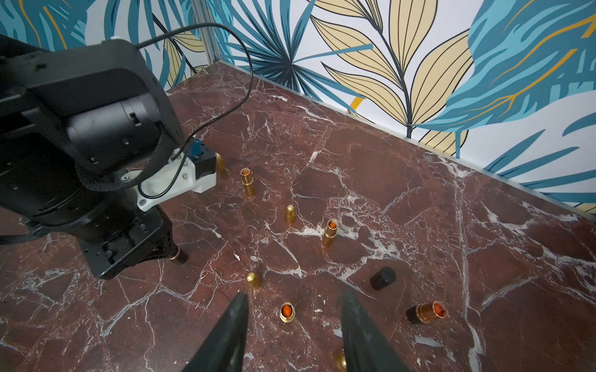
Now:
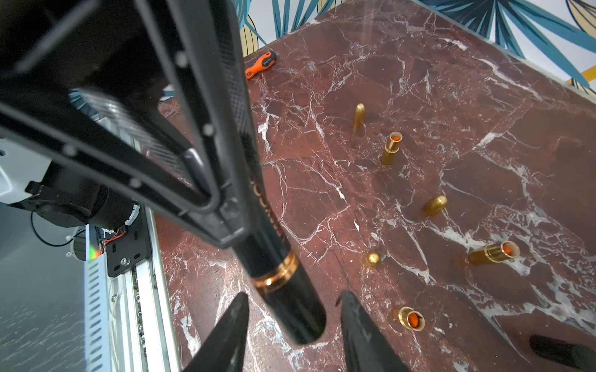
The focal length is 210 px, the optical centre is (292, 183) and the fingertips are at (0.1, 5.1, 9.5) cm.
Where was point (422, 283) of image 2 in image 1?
[298, 279]
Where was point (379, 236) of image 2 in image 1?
[257, 257]
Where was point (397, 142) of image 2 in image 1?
[248, 175]
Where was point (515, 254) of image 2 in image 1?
[337, 227]
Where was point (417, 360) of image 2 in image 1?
[308, 347]
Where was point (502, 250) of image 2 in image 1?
[329, 227]
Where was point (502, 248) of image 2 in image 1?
[329, 225]
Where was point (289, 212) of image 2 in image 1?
[167, 273]
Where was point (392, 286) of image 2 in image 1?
[276, 295]
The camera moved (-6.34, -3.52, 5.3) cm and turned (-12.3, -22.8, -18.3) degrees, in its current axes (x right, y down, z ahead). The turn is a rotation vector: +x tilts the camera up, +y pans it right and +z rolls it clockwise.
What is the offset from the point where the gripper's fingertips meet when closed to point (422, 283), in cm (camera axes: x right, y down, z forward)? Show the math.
In image 1: (298, 279)
Lens distortion: small
Without the rotation = (298, 279) rotated by (12.3, 22.8, 18.3) degrees = (358, 244)
Disparity in x = 358 − 422 = -64 px
Pixels from centre = 358 − 292 = 66 px
Depth = (focal length × move right − pixels from centre × move ahead) ÷ disparity = (210 × (-6.34) − 66 × 5.3) ÷ (-64) = (-1331.4 − 349.8) ÷ (-64) = -1681.2 ÷ (-64) = 26.3 cm
Right of the camera ≈ 16.4 cm
Down from the camera ≈ 11.7 cm
From the fingertips = (right, down, depth) − fingertips = (16.4, 11.7, 26.3) − (0.1, 5.1, 9.5) = (16.3, 6.6, 16.8) cm
Between the fingers? no
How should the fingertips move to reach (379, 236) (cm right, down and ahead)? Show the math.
In image 1: (257, 257)
Lens distortion: small
Without the rotation = (257, 257) rotated by (12.3, 22.8, 18.3) degrees = (327, 208)
Disparity in x = 327 − 379 = -52 px
Pixels from centre = 327 − 292 = 35 px
Depth = (focal length × move right − pixels from centre × move ahead) ÷ disparity = (210 × (-6.34) − 35 × 5.3) ÷ (-52) = (-1331.4 − 185.5) ÷ (-52) = -1516.9 ÷ (-52) = 29.2 cm
Right of the camera ≈ 12.1 cm
Down from the camera ≈ 6.9 cm
From the fingertips = (right, down, depth) − fingertips = (12.1, 6.9, 29.2) − (0.1, 5.1, 9.5) = (12.0, 1.8, 19.7) cm
Between the fingers? no
